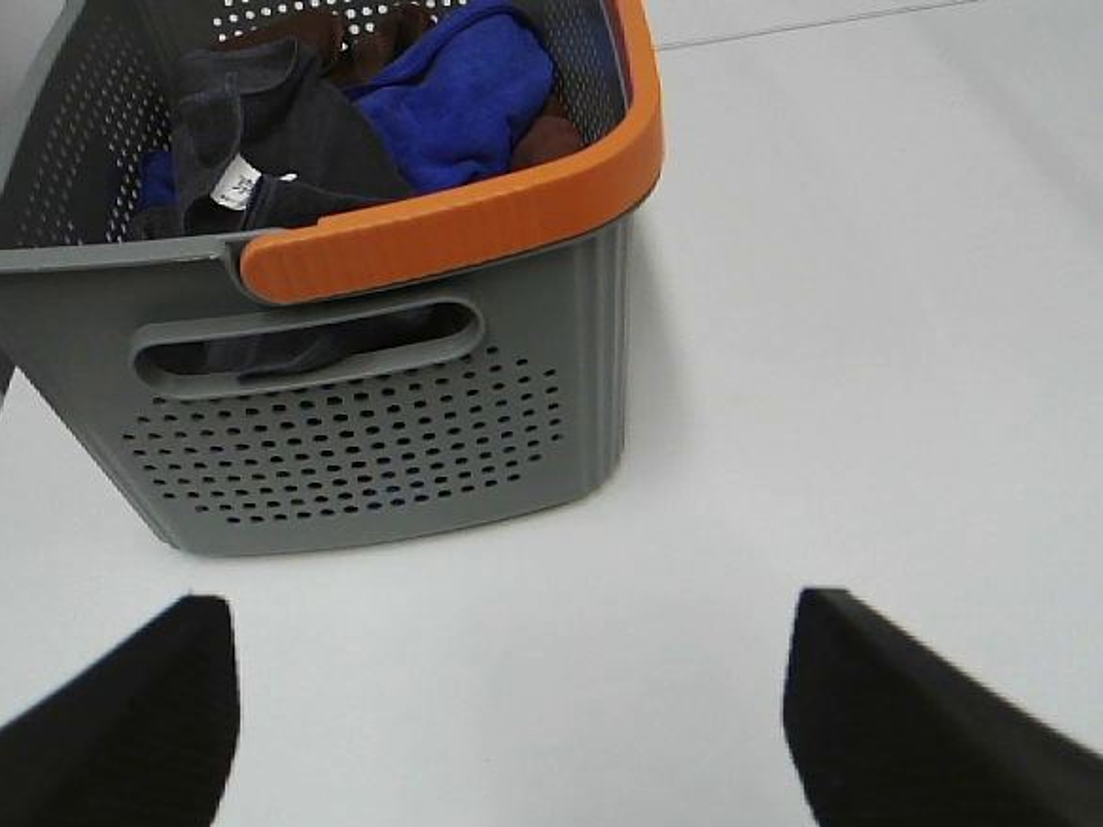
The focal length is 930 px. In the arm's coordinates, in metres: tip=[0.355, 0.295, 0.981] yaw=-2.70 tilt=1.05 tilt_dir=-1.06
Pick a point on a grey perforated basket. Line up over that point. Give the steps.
Grey perforated basket: pixel (364, 445)
Going straight down, the gripper lands: below the image
Offset right in the image: about -0.074 m
Offset up in the image: about 0.174 m
Image right, in the arm's axes = (cos(yaw), sin(yaw)) = (cos(-2.70), sin(-2.70)) = (-0.904, -0.427)
Image up, in the arm's axes = (-sin(yaw), cos(yaw)) = (0.427, -0.904)
Move = offset right * image right + offset up * image up = -0.074 * (-0.904, -0.427) + 0.174 * (0.427, -0.904) = (0.141, -0.126) m
Goal = tip + move = (0.355, 0.295) + (0.141, -0.126) = (0.496, 0.169) m
Length of the move = sqrt(0.141^2 + (-0.126)^2) = 0.189 m
Lined up already (within 0.02 m)? 0.189 >= 0.02, so no
